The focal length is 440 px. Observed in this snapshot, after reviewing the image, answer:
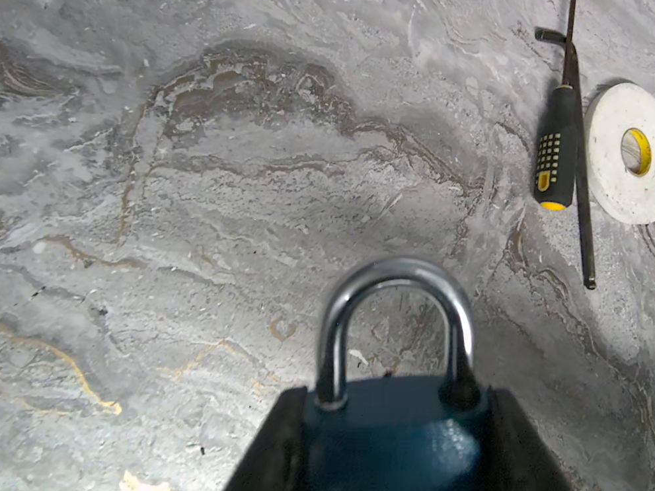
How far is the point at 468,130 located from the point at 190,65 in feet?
0.624

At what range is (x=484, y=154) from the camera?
0.314m

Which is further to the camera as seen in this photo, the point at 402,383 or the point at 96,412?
the point at 96,412

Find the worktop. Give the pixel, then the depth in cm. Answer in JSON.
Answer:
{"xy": [51, 139], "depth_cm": 23.9}

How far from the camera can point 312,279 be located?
0.279m

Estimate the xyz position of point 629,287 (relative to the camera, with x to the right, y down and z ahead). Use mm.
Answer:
(264, 34, 360)

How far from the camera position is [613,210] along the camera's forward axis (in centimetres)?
34.5

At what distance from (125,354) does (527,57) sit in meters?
0.333

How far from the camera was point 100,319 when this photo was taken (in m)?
0.248

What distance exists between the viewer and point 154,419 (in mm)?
257

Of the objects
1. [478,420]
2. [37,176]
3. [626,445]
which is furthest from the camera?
[626,445]

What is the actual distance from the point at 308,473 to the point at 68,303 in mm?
197

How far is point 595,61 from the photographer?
1.150 feet

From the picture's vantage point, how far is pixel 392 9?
291mm

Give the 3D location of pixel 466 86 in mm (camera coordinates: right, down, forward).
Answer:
(105, -112, 310)

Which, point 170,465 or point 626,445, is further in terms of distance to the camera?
point 626,445

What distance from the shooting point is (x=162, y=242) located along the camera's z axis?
0.836ft

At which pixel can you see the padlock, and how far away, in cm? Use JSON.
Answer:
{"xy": [395, 480], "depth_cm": 8.5}

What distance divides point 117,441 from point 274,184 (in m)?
0.140
